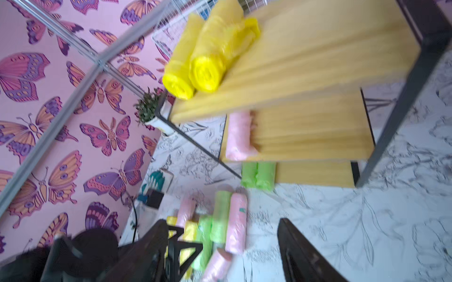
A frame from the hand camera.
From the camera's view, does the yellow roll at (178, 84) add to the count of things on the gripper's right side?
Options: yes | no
no

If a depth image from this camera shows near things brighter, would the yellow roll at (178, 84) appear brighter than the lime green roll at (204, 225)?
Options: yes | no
yes

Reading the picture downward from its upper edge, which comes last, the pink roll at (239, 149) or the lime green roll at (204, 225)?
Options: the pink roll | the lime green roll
the lime green roll

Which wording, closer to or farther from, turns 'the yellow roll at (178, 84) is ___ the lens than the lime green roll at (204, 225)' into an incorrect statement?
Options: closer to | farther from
farther from

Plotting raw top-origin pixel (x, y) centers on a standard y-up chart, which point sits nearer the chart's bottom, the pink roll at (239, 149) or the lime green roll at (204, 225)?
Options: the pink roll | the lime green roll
the pink roll

